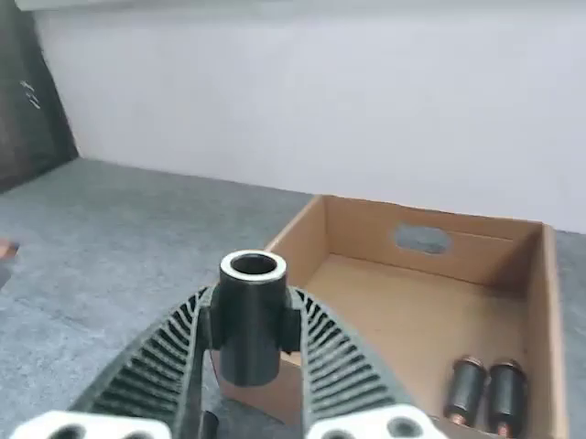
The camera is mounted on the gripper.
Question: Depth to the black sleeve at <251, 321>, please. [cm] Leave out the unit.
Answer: 11.3

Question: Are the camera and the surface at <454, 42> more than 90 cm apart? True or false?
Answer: false

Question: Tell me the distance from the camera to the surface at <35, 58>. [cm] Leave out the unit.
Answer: 64.9

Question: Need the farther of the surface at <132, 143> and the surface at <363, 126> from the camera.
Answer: surface at <132, 143>

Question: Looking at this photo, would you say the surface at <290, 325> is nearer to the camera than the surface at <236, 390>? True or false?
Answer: true

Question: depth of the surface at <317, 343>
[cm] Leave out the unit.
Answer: 9.9

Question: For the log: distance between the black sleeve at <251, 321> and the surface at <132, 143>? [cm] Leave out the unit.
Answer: 62.4

